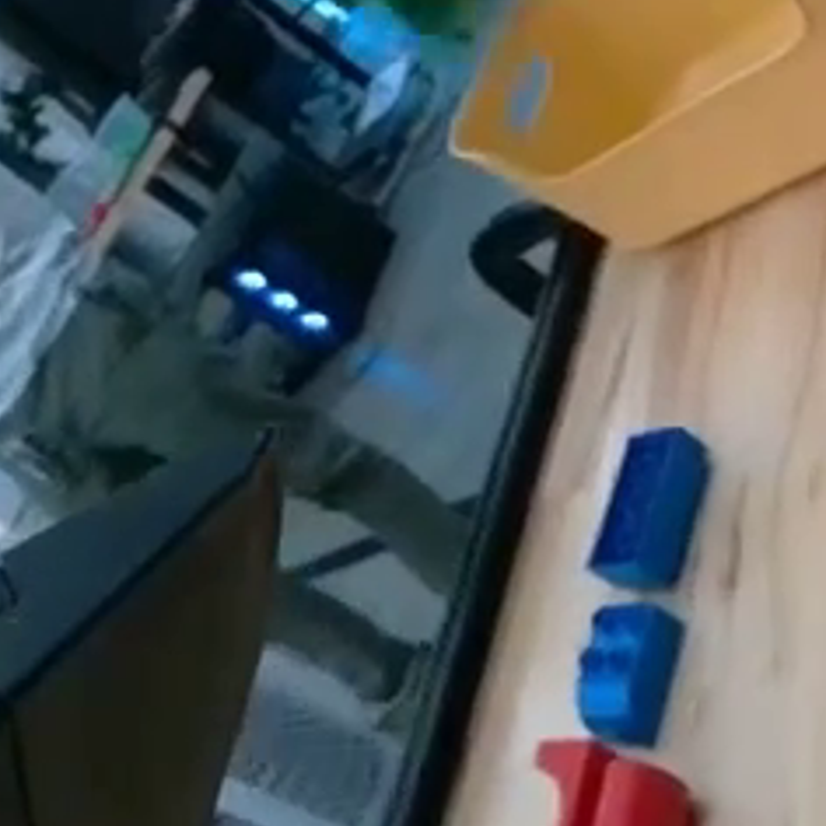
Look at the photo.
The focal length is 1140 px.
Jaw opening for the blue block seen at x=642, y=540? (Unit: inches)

1.5 inches.

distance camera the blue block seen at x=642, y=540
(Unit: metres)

0.452 metres.

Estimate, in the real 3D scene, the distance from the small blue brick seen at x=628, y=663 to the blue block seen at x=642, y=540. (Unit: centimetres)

5.0 centimetres.

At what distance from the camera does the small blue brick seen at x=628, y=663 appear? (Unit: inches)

16.6 inches.

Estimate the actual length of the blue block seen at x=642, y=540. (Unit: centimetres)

6.9 centimetres.

